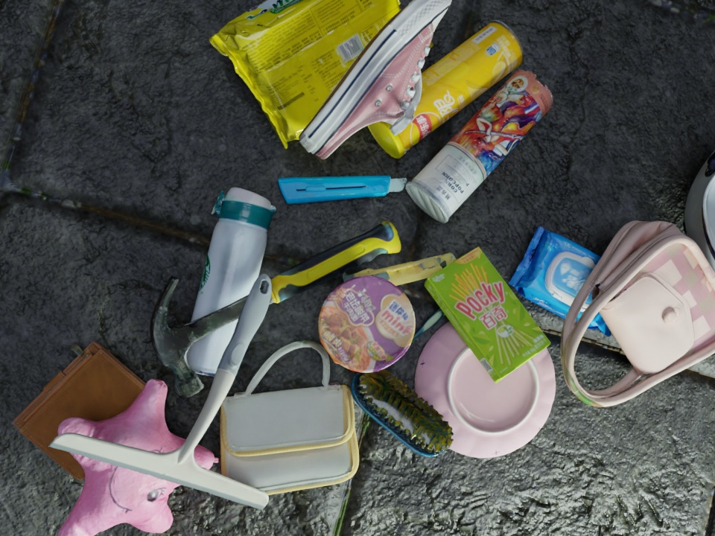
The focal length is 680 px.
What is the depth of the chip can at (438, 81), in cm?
87.9
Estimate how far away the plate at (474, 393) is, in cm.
88.4
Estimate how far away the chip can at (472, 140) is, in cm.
88.4
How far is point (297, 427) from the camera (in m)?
0.800
